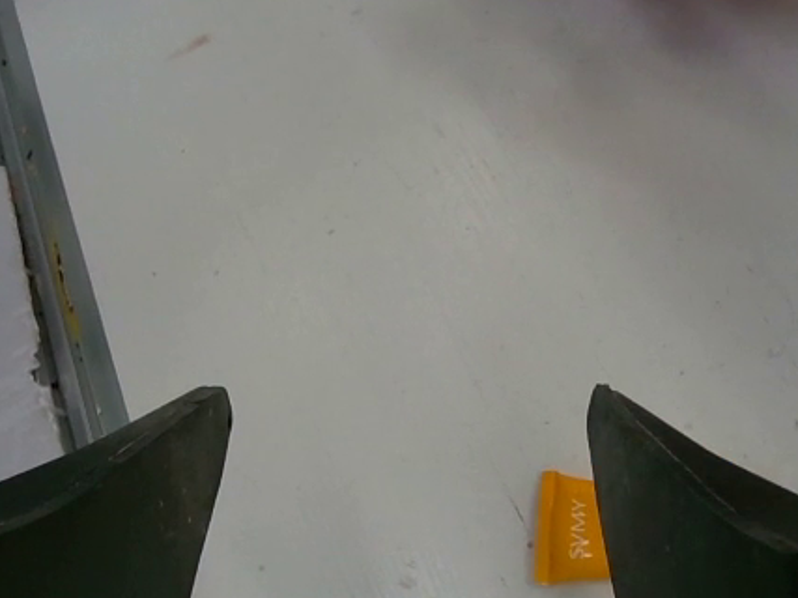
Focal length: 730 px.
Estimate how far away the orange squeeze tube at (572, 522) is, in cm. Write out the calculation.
True size ≈ 4.1 cm
Edge pixels: (572, 477), (572, 582)
Size in pixels = 582 − 477 = 105 px
Depth = focal length × true size ÷ size in pixels = 730 × 4.1 ÷ 105 = 28.5 cm
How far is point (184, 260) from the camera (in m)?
0.40
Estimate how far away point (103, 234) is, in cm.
41.5
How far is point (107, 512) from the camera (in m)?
0.10
